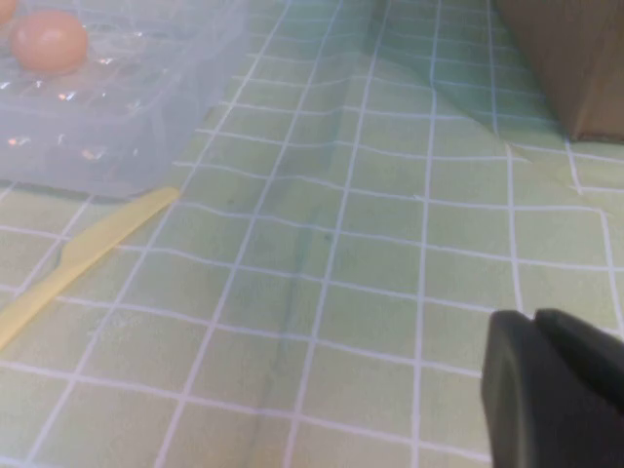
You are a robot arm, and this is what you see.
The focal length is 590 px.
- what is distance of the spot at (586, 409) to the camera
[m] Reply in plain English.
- From the viewpoint of this photo, the spot at (586, 409) is 0.077 m away.
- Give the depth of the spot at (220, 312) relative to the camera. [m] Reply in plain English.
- The camera sees the spot at (220, 312) at a depth of 0.278 m.
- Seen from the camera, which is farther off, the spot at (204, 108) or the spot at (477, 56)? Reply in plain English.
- Looking at the spot at (204, 108) and the spot at (477, 56), the one further back is the spot at (477, 56).
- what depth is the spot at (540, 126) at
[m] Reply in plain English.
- From where the picture was taken, the spot at (540, 126) is about 0.415 m away.
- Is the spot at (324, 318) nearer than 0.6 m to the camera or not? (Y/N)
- Y.
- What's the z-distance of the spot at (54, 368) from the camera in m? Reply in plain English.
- The spot at (54, 368) has a depth from the camera of 0.253 m.
